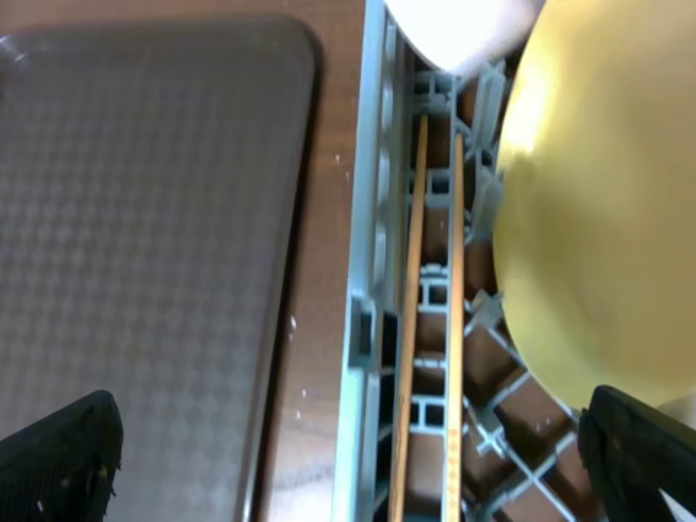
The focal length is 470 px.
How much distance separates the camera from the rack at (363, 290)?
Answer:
Roughly 19.7 cm from the viewpoint.
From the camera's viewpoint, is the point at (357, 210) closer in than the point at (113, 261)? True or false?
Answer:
True.
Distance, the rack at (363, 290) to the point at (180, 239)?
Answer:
Best guess: 18.4 cm.
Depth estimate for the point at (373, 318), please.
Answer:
Depth: 21.4 cm.
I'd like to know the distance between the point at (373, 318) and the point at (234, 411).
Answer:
It comes to 13.7 cm.
